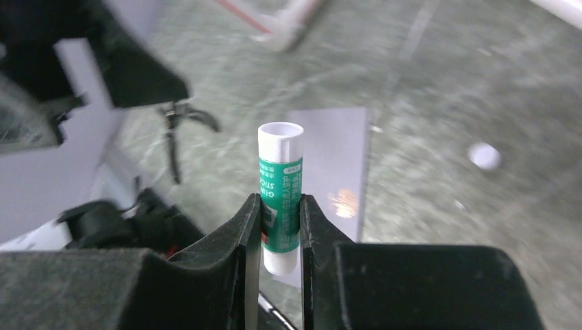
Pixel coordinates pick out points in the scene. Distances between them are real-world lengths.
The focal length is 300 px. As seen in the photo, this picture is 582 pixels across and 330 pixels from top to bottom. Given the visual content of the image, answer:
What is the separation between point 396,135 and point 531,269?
0.539 feet

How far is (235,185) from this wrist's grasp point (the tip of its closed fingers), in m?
0.300

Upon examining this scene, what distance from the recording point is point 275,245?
125 millimetres

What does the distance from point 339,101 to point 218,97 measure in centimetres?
21.3

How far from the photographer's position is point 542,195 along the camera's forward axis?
0.245 metres

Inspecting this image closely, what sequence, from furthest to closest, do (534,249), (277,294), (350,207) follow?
(350,207) > (534,249) > (277,294)

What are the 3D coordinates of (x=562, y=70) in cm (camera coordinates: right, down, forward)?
(22.1, -7.7, 24.5)

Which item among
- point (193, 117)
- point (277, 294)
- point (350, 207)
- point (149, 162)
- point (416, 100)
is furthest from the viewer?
point (149, 162)

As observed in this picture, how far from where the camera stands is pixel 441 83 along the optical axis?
0.295 metres

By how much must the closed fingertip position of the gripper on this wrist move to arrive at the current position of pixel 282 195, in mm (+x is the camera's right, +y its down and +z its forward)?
(0, -5, -25)

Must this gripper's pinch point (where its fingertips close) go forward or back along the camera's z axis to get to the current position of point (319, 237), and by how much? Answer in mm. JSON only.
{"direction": "back", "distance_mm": 61}

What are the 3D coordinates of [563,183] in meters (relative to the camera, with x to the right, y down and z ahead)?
(0.217, 0.016, 0.239)

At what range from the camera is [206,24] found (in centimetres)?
50.5

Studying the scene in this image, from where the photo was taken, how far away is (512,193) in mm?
257

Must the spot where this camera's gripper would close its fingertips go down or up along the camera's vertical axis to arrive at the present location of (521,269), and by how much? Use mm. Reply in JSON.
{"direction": "down", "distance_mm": 70}

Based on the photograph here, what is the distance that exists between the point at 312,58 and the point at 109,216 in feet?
1.125

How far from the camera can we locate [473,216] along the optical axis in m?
0.271

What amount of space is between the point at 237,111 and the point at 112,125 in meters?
0.375

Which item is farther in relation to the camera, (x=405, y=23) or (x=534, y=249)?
(x=405, y=23)

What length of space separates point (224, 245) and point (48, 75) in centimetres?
20.5

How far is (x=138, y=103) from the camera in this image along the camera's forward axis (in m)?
0.201

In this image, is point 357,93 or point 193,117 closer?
point 357,93

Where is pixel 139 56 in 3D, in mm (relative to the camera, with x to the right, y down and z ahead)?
(-99, -67, 186)

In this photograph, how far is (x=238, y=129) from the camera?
0.444m

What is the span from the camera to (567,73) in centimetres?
24.3

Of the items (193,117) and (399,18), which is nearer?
(399,18)

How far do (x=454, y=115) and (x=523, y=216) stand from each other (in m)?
0.106
